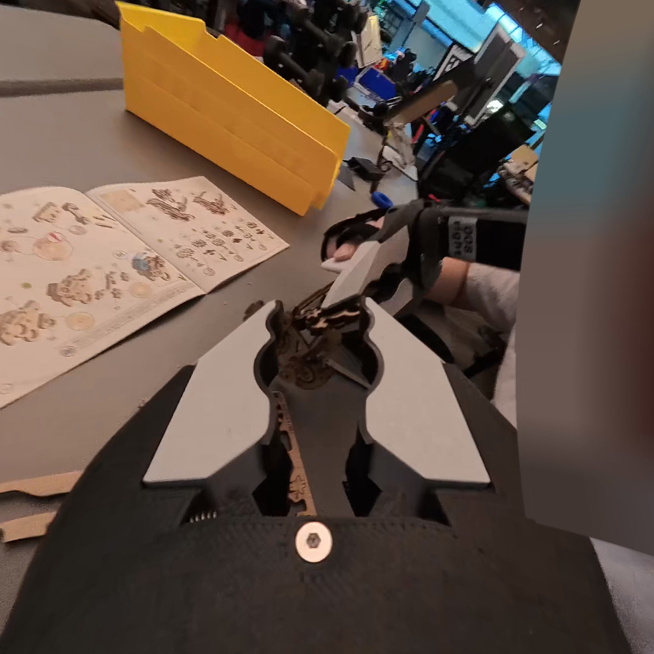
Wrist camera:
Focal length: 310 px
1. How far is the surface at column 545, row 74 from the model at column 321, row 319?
704.1 cm
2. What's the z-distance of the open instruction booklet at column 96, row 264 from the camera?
22.6 cm
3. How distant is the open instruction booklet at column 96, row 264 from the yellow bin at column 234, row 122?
26.7 cm
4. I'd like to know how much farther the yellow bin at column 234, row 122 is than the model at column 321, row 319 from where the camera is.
18.7 cm
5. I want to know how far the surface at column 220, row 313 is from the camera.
26.7 cm
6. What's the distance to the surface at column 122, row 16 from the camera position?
32.9 cm
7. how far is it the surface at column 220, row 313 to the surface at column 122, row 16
35.1 cm
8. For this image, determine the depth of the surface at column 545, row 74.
488.9 cm
